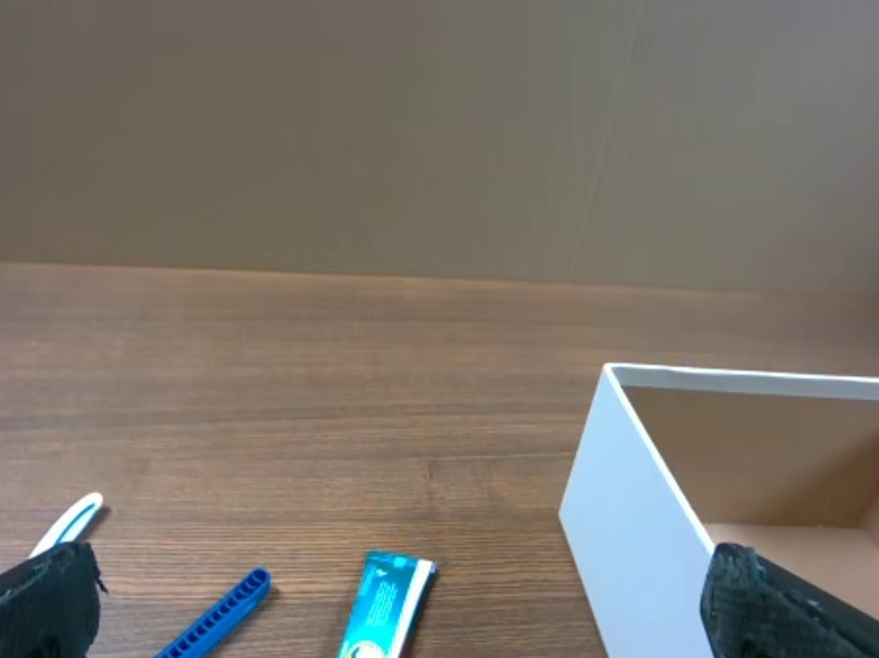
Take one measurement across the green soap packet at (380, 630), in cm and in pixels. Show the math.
True span ≈ 2.6 cm
Edges: (349, 621), (407, 638)
Apparent span = √((407 - 349)² + (638 - 621)²) = 60 px
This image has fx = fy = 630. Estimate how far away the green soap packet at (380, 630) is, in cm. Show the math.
Depth = focal length · true span / apparent span = 630 · 2.6 / 60 = 27.3 cm
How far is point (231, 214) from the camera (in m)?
0.57
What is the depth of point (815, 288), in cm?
68.3
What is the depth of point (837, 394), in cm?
31.5
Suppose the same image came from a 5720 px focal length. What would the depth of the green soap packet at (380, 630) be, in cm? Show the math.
Depth = focal length · true span / apparent span = 5720 · 2.6 / 60 = 247.9 cm
